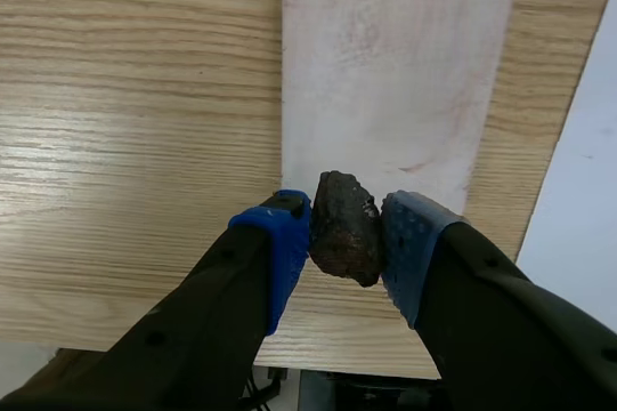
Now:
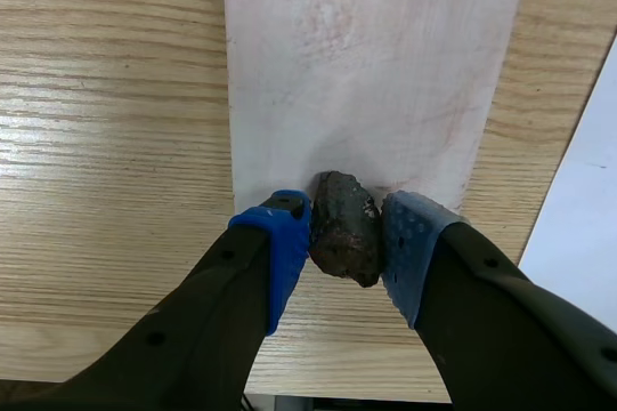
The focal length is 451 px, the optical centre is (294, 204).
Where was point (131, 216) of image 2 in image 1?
[193, 197]
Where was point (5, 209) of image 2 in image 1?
[90, 191]
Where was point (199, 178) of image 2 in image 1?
[251, 165]
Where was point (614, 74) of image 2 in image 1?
[592, 78]
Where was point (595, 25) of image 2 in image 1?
[574, 39]
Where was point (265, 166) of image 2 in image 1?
[307, 151]
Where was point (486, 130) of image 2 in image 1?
[487, 125]
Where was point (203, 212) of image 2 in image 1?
[253, 195]
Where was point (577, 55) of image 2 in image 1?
[561, 62]
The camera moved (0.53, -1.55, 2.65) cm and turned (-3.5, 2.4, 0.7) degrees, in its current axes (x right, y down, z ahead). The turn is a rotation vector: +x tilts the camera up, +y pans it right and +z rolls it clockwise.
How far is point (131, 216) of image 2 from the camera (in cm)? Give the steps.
Same point in image 1: (193, 197)
Lens distortion: small
With the camera's turn undone = (193, 197) rotated by (3.5, -2.4, -0.7) degrees = (172, 171)
Shift in y = 171 − 216 = -45 px
Pixels from centre = 171 − 204 = -33 px
Depth = (focal length × move down − pixels from centre × move ahead) / shift = (451 × (-1.55) − (-33) × 2.65) / (-45) = (-699.05 − (-87.45)) / (-45) = -611.6 / (-45) = 13.6 cm
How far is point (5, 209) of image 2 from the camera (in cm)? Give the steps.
Same point in image 1: (90, 191)
Lens distortion: small
With the camera's turn undone = (90, 191) rotated by (3.5, -2.4, -0.7) degrees = (66, 165)
Shift in x = 66 − 5 = 61 px
Pixels from centre = 66 − 294 = -228 px
Depth = (focal length × move right − pixels from centre × move ahead) / shift = (451 × 0.53 − (-228) × 2.65) / 61 = (239.03 − (-604.2)) / 61 = 843.23 / 61 = 13.8 cm
